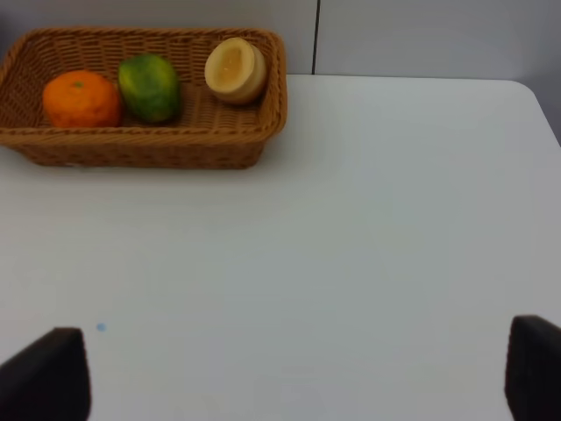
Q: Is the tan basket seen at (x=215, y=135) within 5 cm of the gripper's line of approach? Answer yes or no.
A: No.
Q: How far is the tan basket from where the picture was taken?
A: Close to 47.2 cm.
